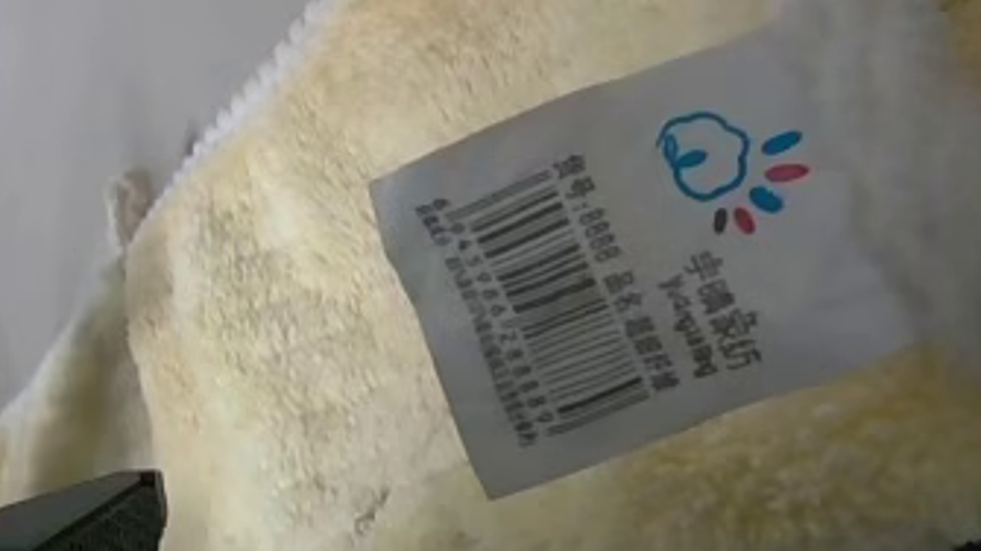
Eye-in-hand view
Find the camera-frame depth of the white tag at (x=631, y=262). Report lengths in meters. approx. 0.09 m
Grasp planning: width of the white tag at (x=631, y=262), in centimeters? approx. 3 cm
